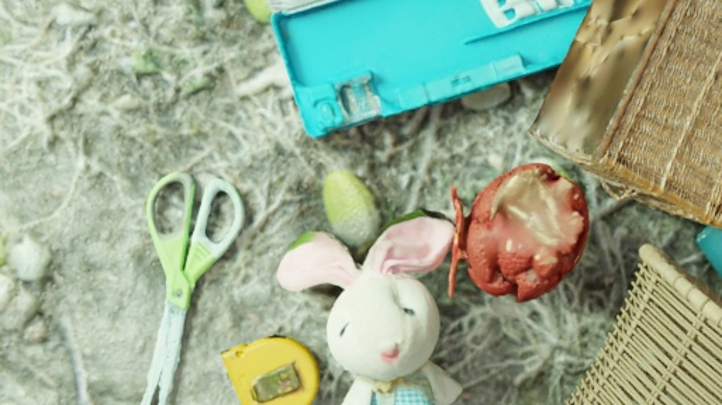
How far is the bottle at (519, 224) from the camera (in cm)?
87.4
